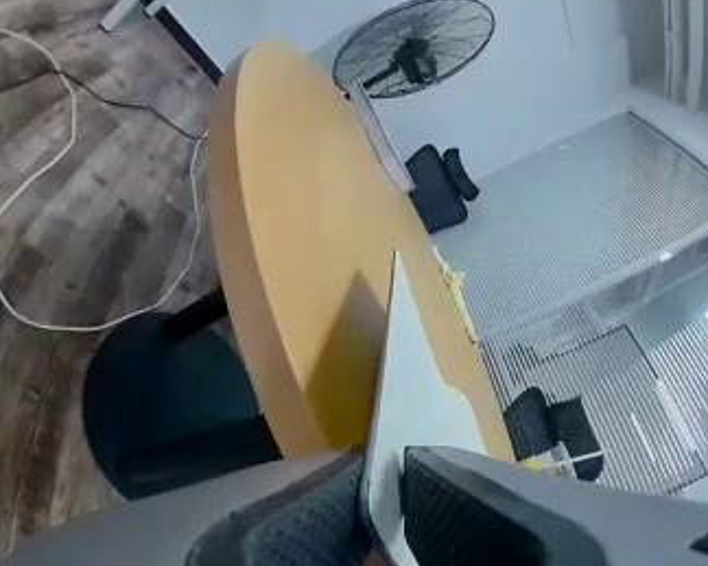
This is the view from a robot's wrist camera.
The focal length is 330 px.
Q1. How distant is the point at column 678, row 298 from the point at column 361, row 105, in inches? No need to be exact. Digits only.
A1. 62

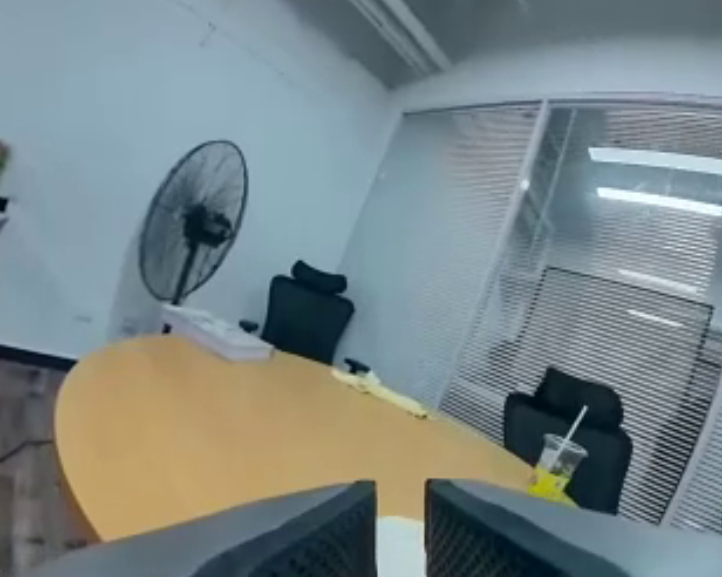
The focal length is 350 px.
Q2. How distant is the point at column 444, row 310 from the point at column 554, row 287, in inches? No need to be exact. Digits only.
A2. 22

